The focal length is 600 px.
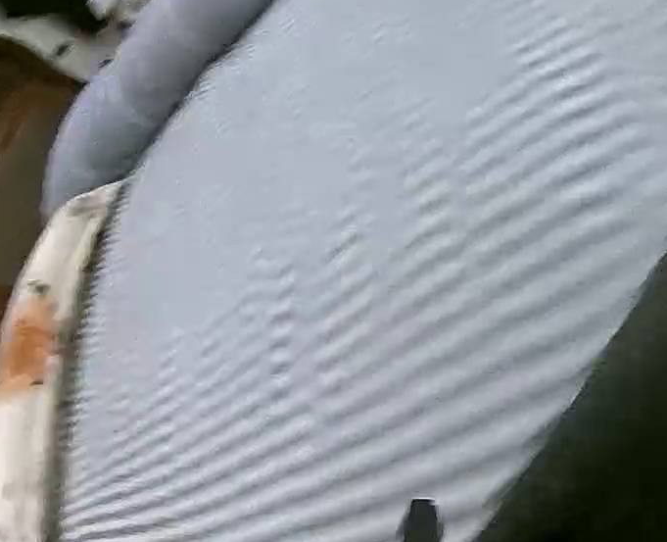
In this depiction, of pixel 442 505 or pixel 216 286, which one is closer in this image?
pixel 442 505

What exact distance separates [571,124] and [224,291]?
31.6 centimetres

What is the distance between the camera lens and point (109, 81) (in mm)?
1038

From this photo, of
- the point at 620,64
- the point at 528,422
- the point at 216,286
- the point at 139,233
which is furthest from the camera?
the point at 139,233

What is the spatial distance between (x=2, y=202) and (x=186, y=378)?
4.059 ft

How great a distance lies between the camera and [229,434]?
15.82 inches

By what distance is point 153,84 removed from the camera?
0.974 metres

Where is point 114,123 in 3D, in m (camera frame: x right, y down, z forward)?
(-0.415, -0.279, 1.043)

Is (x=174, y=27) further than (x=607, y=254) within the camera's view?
Yes

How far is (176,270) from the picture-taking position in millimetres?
619

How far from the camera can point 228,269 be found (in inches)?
19.99

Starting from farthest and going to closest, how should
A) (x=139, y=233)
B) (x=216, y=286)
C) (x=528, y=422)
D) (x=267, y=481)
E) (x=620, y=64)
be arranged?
(x=139, y=233) > (x=216, y=286) > (x=267, y=481) > (x=620, y=64) > (x=528, y=422)

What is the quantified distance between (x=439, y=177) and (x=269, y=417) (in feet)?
0.584

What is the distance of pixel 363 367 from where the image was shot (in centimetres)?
31.4

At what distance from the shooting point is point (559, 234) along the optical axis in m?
0.245

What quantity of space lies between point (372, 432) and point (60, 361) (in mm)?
713

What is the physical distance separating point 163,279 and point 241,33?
1.440ft

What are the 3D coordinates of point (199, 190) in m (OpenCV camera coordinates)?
(-0.154, -0.093, 0.668)

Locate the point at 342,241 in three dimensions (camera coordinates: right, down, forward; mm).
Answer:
(5, -18, 380)

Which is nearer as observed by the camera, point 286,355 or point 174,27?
point 286,355

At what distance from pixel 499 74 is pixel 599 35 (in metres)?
0.067

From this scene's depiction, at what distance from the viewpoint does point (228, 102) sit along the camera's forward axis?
0.736m

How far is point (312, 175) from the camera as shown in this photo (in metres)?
0.453
